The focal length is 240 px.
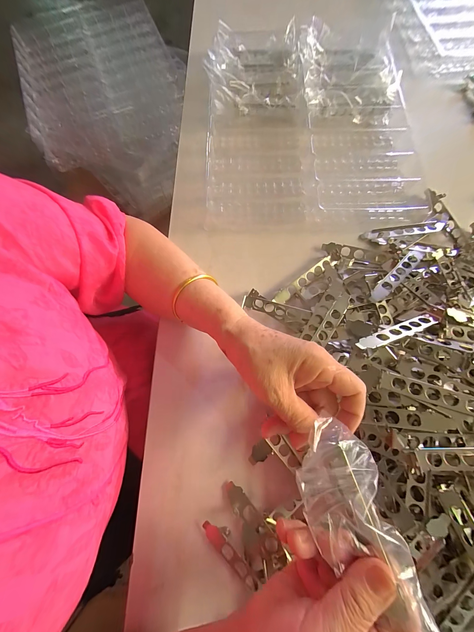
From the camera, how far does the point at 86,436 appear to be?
7.61 inches

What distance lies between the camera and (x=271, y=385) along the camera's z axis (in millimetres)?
207

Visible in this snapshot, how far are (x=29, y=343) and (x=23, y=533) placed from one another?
0.123 m

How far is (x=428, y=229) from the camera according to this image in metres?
0.352

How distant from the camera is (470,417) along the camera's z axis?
0.769ft

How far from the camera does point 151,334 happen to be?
0.371m

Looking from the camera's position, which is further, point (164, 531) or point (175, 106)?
point (175, 106)

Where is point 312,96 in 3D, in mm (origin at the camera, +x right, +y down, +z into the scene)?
(126, -366, 400)

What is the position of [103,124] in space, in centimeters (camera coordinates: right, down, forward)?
(-29.0, -41.6, 51.9)

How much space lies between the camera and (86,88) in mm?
567

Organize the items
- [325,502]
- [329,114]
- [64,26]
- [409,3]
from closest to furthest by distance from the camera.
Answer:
[325,502], [329,114], [409,3], [64,26]

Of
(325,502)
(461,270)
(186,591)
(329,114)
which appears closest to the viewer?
(325,502)

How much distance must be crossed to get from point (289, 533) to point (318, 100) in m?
0.578

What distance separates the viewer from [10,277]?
183 mm

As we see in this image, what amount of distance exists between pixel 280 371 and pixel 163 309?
169mm

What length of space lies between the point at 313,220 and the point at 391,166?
0.165m

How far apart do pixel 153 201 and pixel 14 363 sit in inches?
25.11

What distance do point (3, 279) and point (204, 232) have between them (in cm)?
25.5

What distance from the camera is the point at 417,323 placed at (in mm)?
286

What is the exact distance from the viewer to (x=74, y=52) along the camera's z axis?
57.2cm

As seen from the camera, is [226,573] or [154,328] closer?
[226,573]

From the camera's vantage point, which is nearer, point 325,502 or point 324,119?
point 325,502

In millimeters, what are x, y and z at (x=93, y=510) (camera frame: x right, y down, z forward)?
(-117, 160, 196)
